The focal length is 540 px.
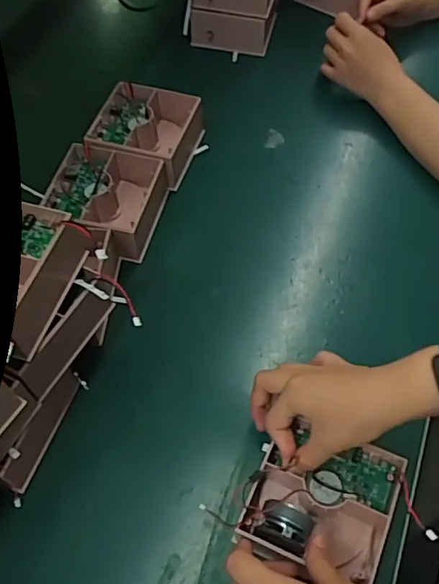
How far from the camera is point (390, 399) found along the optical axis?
0.340 m

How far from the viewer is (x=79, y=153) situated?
584mm

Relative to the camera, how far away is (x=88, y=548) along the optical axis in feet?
1.355

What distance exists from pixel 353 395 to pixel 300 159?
35.5 centimetres

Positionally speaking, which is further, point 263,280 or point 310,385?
point 263,280

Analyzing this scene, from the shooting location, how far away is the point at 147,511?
0.428m

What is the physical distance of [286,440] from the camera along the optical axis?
1.307 ft

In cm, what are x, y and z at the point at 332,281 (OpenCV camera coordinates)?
(11.4, -1.1, 54.6)

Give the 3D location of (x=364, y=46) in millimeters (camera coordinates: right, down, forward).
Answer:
(171, -290, 644)

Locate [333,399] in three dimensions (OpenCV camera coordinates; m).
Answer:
(0.076, 0.072, 0.360)

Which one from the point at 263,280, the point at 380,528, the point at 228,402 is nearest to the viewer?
the point at 380,528

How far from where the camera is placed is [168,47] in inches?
28.94

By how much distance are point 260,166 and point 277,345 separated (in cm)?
22.8

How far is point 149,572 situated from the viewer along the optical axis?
407 millimetres

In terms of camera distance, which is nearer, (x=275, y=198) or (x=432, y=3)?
(x=275, y=198)

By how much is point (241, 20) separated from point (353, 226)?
32.0 cm

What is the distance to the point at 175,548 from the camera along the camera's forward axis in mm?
415

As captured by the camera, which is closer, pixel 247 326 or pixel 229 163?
pixel 247 326

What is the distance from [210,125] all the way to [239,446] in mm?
384

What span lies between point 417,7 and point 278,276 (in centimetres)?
45.6

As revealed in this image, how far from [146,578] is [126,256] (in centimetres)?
29.6

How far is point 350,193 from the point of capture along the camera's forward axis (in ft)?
1.972

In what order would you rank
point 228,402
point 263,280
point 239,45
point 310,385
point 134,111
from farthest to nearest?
1. point 239,45
2. point 134,111
3. point 263,280
4. point 228,402
5. point 310,385
